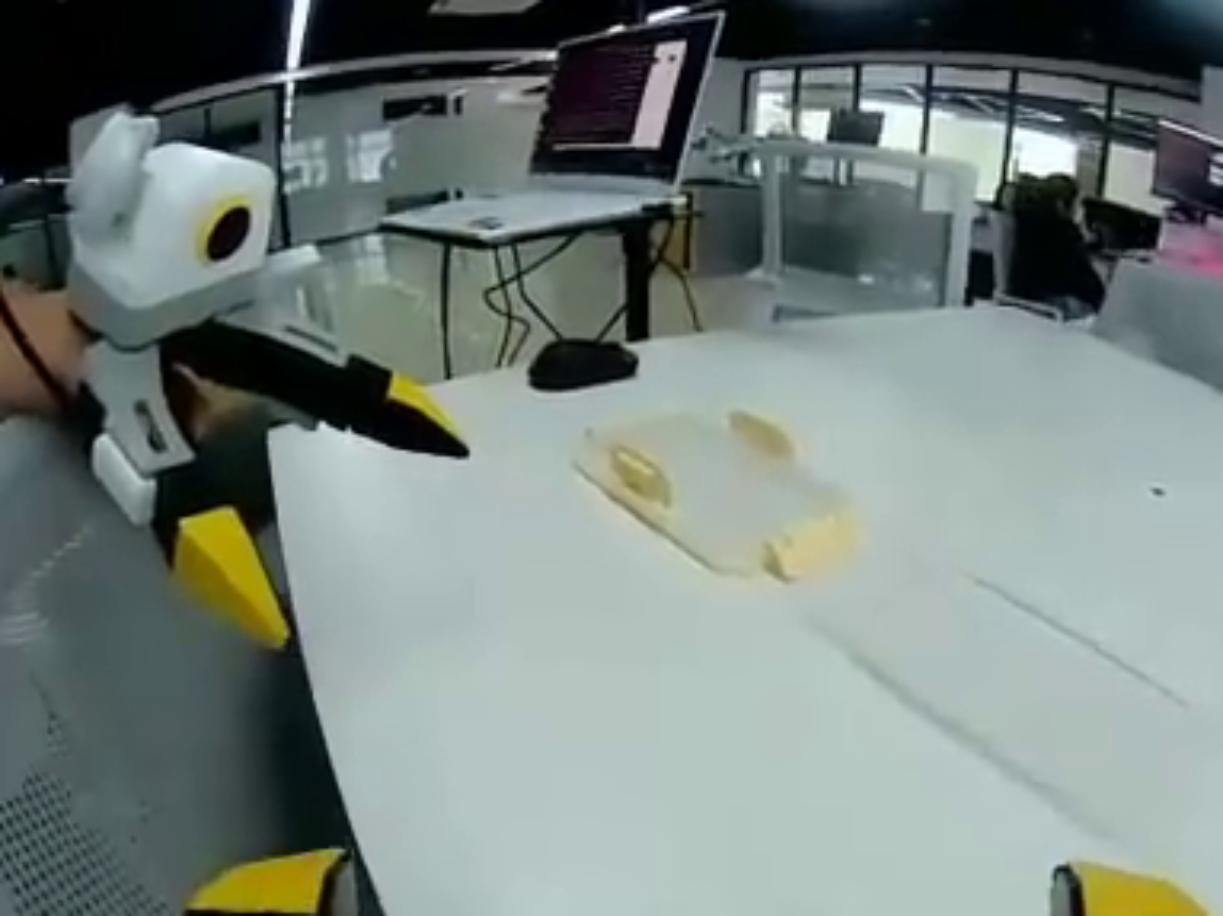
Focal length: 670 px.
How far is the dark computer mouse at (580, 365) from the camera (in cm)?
61.3
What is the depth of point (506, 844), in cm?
21.0
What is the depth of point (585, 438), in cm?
48.9
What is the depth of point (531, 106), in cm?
459.0
